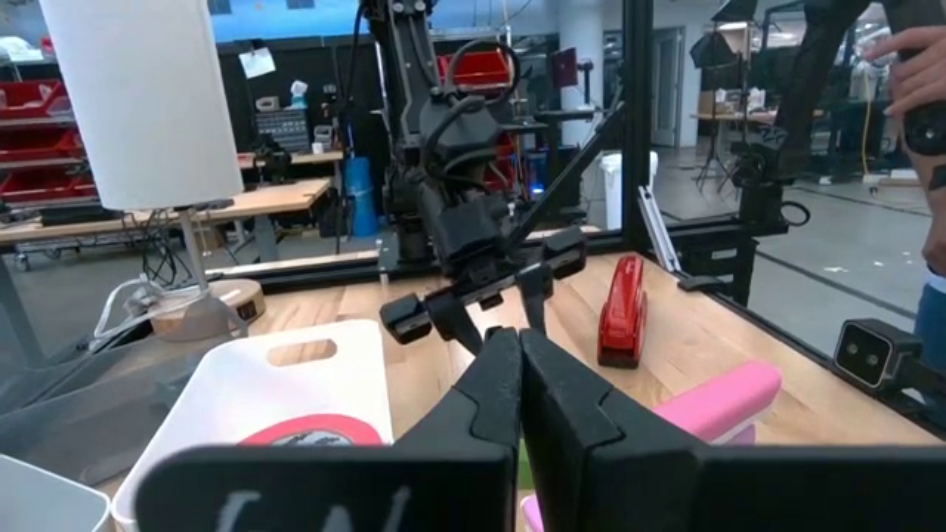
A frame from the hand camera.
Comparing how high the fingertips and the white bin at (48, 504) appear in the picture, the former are higher.
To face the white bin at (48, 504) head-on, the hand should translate 241 mm left and 149 mm down.
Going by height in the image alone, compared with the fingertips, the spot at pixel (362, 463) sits lower.
